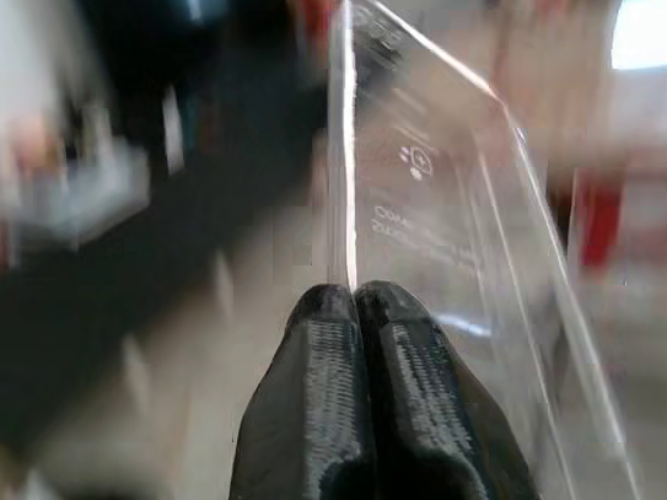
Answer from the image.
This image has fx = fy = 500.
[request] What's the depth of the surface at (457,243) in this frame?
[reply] 164 mm or so.
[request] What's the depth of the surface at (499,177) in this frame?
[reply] 188 mm or so.
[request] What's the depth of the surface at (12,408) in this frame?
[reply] 851 mm or so.
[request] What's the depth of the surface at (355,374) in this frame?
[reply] 64 mm or so.
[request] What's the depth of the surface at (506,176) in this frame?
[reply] 190 mm or so.
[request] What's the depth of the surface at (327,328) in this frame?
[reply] 69 mm or so.
